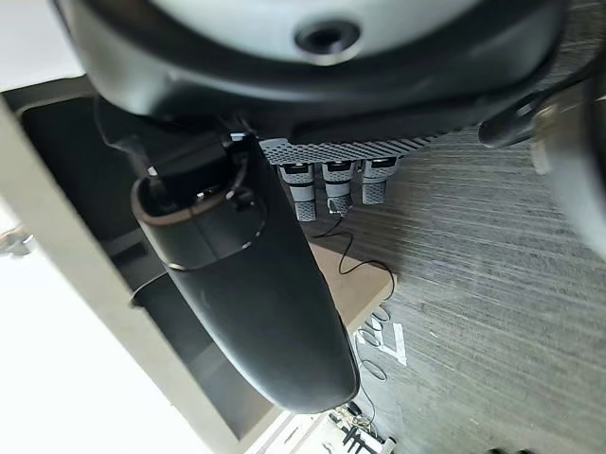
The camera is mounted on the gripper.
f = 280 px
Do you think point (473,319) or point (251,221) is closer to the camera?

point (251,221)

Estimate how far from the lens point (495,293) is. Roughly is fine.

86cm

I want to know how far point (241,199) is from the camera. Roughly is fine.

6cm

If I'm looking through this camera, how far away is point (511,280)? Roughly is fine.

80cm

